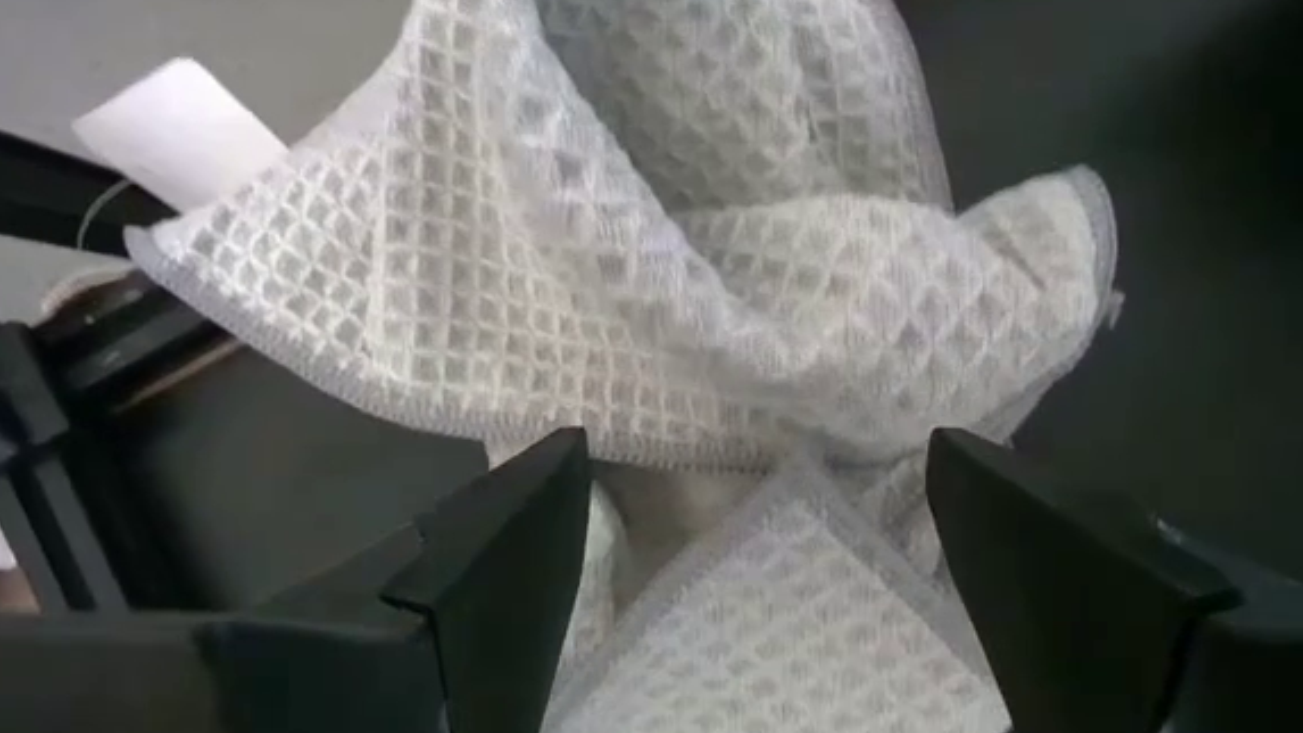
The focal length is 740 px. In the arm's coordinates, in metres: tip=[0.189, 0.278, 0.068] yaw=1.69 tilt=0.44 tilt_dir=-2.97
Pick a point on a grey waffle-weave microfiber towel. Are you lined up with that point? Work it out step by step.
Grey waffle-weave microfiber towel: pixel (610, 228)
Going straight down, the gripper lands at: (757, 469)
Error right in the image ≈ -0.023 m
Error up in the image ≈ 0.038 m
Image right, in the arm's axes = (cos(yaw), sin(yaw)) = (cos(1.69), sin(1.69)) = (-0.119, 0.993)
Image up, in the arm's axes = (-sin(yaw), cos(yaw)) = (-0.993, -0.119)
Move = error right * image right + error up * image up = -0.023 * (-0.119, 0.993) + 0.038 * (-0.993, -0.119) = (-0.035, -0.027) m
Target = tip + move = (0.189, 0.278) + (-0.035, -0.027) = (0.154, 0.251) m
Distance to move = sqrt((-0.035)^2 + (-0.027)^2) = 0.044 m
Lined up (within 0.02 m)? 0.044 >= 0.02, so no
